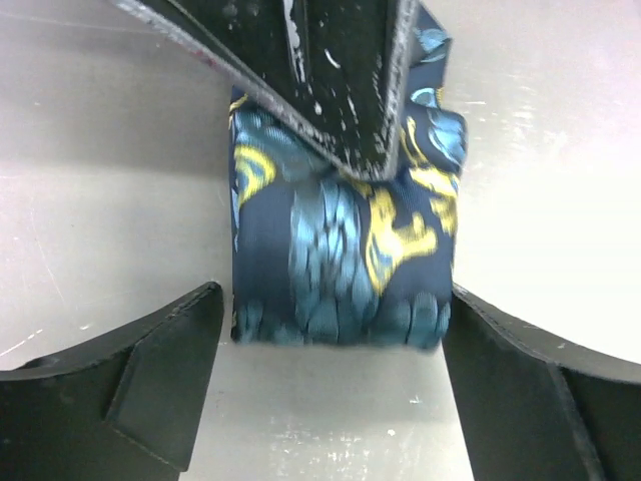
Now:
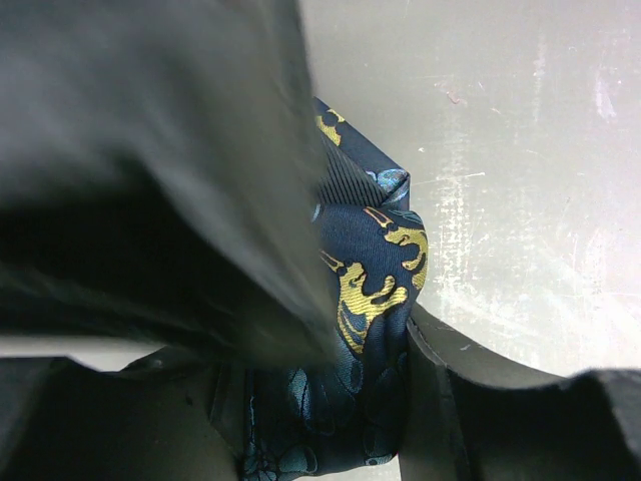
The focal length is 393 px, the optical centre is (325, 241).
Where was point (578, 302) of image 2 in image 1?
[560, 243]
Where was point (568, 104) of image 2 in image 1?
[566, 51]
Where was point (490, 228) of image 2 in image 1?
[484, 158]
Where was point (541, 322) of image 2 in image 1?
[523, 259]
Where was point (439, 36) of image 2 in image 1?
out of view
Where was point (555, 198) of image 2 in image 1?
[546, 138]
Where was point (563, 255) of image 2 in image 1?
[549, 194]
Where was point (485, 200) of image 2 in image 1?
[481, 130]
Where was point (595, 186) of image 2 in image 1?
[584, 132]
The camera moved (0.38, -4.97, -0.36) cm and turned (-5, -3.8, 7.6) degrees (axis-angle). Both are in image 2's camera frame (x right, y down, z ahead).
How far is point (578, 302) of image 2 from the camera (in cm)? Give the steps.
Same point in image 1: (560, 243)
Lens distortion: small
With the camera's turn undone = (560, 243) rotated by (5, 3.8, -7.6) degrees = (594, 174)
Shift in y = 174 - 302 = -128 px
Pixels from centre = 174 - 241 = -67 px
Depth = (focal length * move down - pixels from centre * move ahead) / shift = (393 * (-4.97) - (-67) * (-0.36)) / (-128) = (-1953.21 - 24.12) / (-128) = -1977.33 / (-128) = 15.4 cm
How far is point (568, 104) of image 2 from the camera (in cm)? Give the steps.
Same point in image 1: (566, 51)
Lens distortion: small
With the camera's turn undone = (566, 51) rotated by (5, 3.8, -7.6) degrees = (585, -39)
Shift in y = -39 - 104 = -143 px
Pixels from centre = -39 - 241 = -280 px
Depth = (focal length * move down - pixels from centre * move ahead) / shift = (393 * (-4.97) - (-280) * (-0.36)) / (-143) = (-1953.21 - 100.8) / (-143) = -2054.01 / (-143) = 14.4 cm
